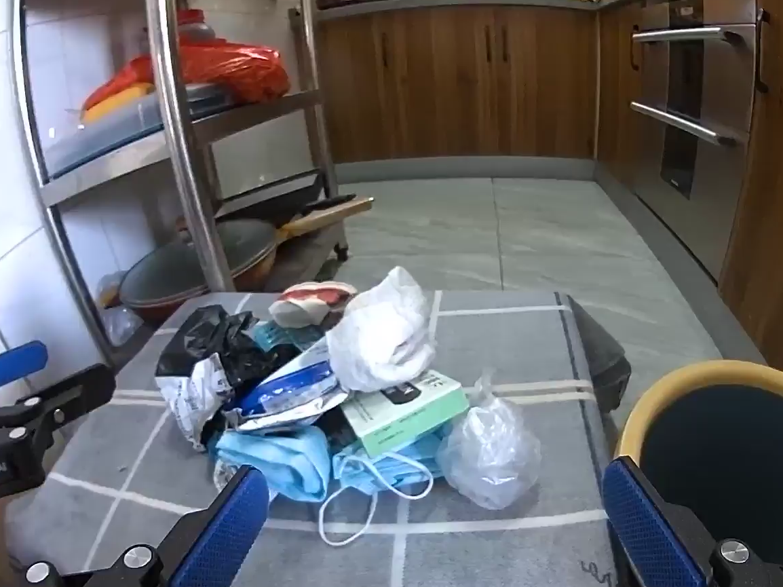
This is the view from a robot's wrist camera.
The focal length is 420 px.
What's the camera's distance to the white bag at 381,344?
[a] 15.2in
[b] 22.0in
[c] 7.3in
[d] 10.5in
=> [d] 10.5in
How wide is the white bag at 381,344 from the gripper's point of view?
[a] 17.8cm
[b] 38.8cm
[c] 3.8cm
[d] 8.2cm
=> [d] 8.2cm
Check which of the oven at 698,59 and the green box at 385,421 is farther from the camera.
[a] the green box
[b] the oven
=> [b] the oven
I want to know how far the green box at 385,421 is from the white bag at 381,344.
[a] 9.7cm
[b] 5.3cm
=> [b] 5.3cm
